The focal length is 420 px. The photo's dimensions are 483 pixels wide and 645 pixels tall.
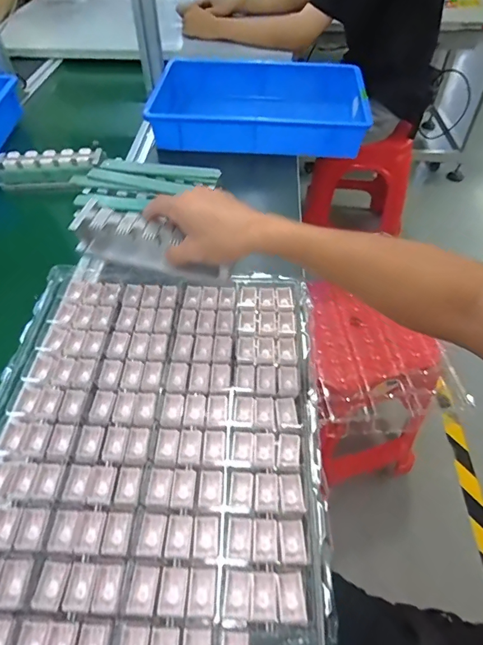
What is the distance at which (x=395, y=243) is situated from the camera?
0.37 metres

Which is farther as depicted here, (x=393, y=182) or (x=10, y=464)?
(x=393, y=182)

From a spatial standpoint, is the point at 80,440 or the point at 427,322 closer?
the point at 427,322

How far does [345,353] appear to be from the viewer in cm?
82.6

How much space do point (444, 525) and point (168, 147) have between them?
1.11 metres

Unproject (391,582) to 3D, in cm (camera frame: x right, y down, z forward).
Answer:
(34.0, 58.8, 94.1)

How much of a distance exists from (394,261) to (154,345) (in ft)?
0.97

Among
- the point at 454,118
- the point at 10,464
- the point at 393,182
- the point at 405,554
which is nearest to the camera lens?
the point at 10,464

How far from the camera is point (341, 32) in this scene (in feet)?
4.19

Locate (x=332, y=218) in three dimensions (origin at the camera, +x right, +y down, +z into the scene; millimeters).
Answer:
(425, -485, 1937)

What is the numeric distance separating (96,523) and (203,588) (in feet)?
0.38

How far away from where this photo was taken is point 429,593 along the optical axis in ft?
3.09

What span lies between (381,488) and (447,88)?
215.6 centimetres

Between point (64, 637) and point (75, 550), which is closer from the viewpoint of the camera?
point (64, 637)

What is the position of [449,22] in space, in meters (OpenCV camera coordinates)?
(0.804, -1.163, 1.609)

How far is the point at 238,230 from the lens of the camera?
16.14 inches

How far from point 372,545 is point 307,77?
109.7 cm

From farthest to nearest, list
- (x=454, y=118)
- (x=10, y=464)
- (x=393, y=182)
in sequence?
(x=454, y=118) → (x=393, y=182) → (x=10, y=464)

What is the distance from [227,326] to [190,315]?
2.00 inches

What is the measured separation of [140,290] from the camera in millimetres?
571

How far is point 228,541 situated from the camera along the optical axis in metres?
0.38

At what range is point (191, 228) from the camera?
0.43 m

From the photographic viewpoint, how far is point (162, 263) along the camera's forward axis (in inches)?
19.37
